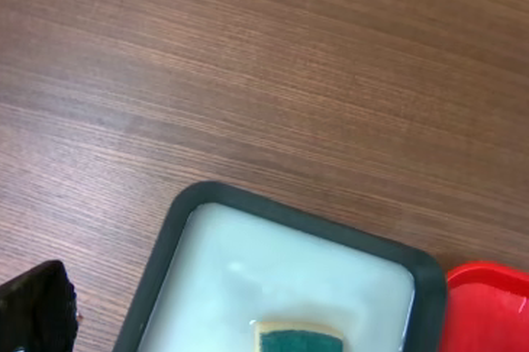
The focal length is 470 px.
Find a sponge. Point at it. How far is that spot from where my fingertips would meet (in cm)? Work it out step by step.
Where the fingertips would meet: pixel (305, 286), depth ≈ 9.5 cm
Sponge: pixel (300, 348), depth ≈ 28.8 cm
Ahead = object depth − fingertip depth = 28.8 − 9.5 = 19.3 cm
Right of the fingertips ≈ -0.5 cm
Down from the fingertips ≈ 10.7 cm
Distance = √(ahead² + right² + down²) = √(19.3² + (-0.5)² + 10.7²) = 22.1 cm
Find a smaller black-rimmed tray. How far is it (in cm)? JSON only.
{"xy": [207, 191], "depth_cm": 33.8}
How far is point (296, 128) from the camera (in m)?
0.37
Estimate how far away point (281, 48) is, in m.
0.39
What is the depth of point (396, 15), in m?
0.42
